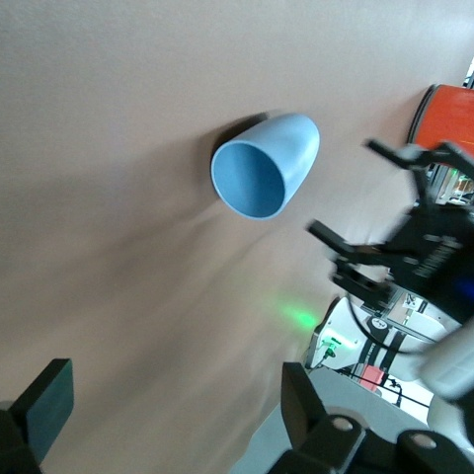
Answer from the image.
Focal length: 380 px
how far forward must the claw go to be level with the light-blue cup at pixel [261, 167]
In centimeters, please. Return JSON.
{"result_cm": 22.2}
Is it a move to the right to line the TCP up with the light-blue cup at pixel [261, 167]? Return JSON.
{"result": true}
